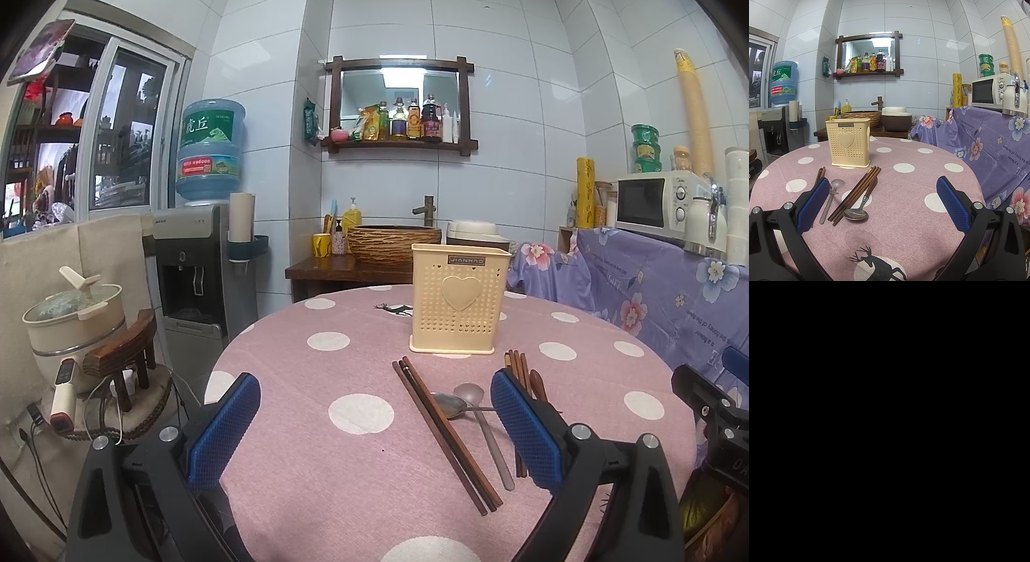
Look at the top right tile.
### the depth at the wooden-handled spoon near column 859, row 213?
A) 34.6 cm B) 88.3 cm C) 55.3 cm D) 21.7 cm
D

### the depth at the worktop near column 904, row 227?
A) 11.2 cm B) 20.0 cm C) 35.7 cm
B

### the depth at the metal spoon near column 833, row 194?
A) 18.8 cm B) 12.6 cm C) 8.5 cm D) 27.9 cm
D

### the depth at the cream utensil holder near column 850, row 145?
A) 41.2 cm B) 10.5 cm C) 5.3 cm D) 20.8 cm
A

